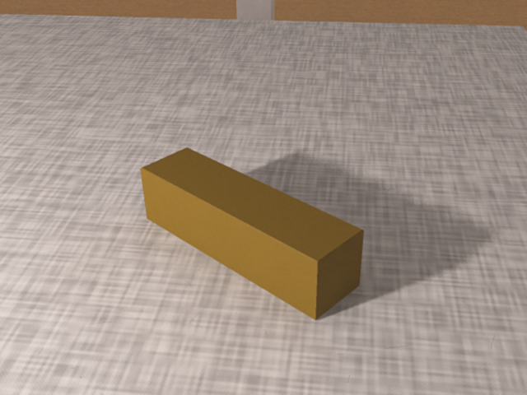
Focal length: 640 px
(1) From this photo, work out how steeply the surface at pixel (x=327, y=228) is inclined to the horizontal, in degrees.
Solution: Approx. 0°
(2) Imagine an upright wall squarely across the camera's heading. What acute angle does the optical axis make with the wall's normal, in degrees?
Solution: Approx. 32°
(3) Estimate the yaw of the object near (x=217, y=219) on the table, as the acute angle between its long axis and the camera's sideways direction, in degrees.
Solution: Approx. 44°
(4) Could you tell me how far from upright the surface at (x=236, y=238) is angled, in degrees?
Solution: Approx. 0°
